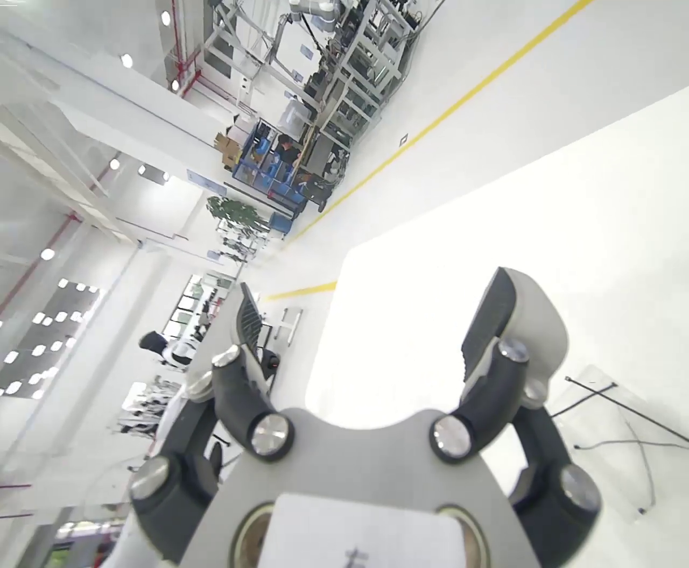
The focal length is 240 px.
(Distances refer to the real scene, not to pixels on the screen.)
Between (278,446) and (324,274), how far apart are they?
9.891 ft

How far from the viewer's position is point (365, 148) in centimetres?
370.1

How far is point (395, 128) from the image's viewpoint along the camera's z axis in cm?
296.7

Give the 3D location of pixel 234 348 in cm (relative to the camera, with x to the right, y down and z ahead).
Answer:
(-4.6, 2.9, 8.4)

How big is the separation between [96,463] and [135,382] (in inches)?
57.45

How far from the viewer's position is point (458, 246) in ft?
1.707

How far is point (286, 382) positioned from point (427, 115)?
317.0cm

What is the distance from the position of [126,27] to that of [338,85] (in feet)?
13.026

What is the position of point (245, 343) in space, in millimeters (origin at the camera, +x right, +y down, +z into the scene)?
(-45, 29, 89)

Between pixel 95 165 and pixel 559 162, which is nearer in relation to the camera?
pixel 559 162

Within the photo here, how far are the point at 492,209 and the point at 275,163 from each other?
4.587m

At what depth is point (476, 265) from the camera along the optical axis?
18.31 inches

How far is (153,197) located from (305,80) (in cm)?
454.1

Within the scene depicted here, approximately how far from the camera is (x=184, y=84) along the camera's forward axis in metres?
5.326

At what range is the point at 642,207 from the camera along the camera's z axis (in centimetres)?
30.0

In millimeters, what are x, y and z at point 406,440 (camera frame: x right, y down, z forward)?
(10, 42, 58)

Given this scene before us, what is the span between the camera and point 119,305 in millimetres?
5237

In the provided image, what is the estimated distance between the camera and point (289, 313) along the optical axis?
336.9 centimetres

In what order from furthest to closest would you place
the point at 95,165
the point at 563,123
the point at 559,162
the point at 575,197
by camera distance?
the point at 95,165
the point at 563,123
the point at 559,162
the point at 575,197

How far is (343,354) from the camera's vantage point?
733 mm

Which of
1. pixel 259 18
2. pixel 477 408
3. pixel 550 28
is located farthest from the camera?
pixel 259 18

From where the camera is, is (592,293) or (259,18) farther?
(259,18)

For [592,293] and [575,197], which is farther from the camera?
[575,197]
